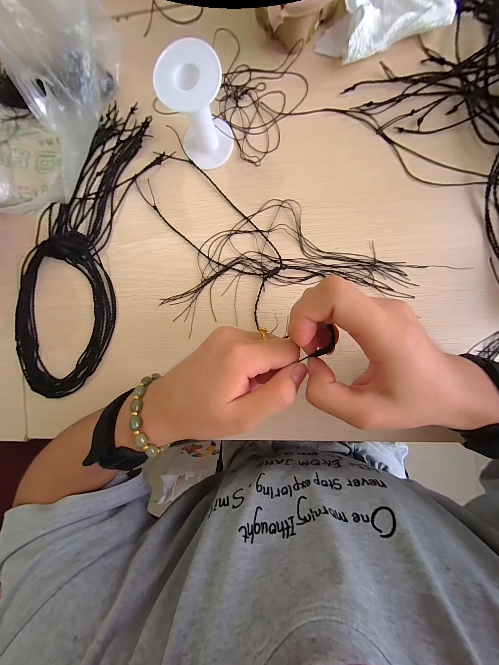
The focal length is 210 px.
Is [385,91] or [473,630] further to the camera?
[385,91]

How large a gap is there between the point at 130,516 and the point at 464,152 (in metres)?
0.51

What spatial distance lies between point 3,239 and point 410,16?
0.52 m

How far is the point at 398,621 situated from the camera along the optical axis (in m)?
0.13

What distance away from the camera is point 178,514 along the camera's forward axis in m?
0.25

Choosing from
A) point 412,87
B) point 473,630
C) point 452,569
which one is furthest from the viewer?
point 412,87

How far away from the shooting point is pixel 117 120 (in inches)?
10.06

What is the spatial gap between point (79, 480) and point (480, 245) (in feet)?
1.54

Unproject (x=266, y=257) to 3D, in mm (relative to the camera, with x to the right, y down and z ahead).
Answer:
(20, -84, 241)

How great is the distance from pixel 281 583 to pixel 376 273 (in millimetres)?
278

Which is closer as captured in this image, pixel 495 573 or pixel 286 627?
pixel 286 627

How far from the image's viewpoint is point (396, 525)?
0.584ft

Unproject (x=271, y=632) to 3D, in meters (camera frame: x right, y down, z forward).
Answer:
(0.014, 0.183, 0.131)

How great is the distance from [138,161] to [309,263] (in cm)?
23.4

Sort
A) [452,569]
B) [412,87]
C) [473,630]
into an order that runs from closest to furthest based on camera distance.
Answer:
[473,630]
[452,569]
[412,87]

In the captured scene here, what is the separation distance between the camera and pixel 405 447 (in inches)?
15.46

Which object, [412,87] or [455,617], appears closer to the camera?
[455,617]

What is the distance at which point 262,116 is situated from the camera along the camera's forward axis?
9.42 inches

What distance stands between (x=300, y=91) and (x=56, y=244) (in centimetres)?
32.9

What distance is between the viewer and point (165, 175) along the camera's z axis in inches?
9.91

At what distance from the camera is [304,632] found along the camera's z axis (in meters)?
0.12

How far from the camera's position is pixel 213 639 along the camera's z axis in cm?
13.4

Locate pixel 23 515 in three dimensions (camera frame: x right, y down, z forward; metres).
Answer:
(-0.204, 0.165, 0.194)
